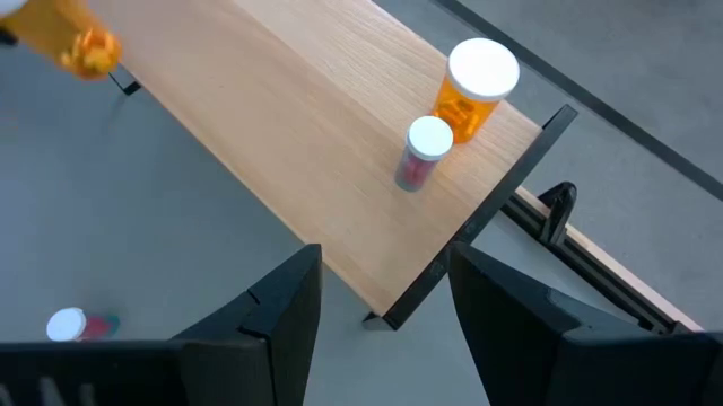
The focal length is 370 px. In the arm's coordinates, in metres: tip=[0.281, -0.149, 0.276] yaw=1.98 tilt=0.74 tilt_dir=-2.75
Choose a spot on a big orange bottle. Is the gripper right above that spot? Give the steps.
Big orange bottle: pixel (53, 26)
Going straight down, the gripper lands at: (371, 309)
Offset right in the image ~ -0.182 m
Offset up in the image ~ 0.146 m
Image right, in the arm's axes = (cos(yaw), sin(yaw)) = (cos(1.98), sin(1.98)) = (-0.398, 0.917)
Image up, in the arm's axes = (-sin(yaw), cos(yaw)) = (-0.917, -0.398)
Move = offset right * image right + offset up * image up = -0.182 * (-0.398, 0.917) + 0.146 * (-0.917, -0.398) = (-0.061, -0.225) m
Goal = tip + move = (0.281, -0.149) + (-0.061, -0.225) = (0.220, -0.374) m
Distance to move = sqrt((-0.061)**2 + (-0.225)**2) = 0.233 m
Lined up (within 0.02 m)? 0.233 >= 0.02, so no
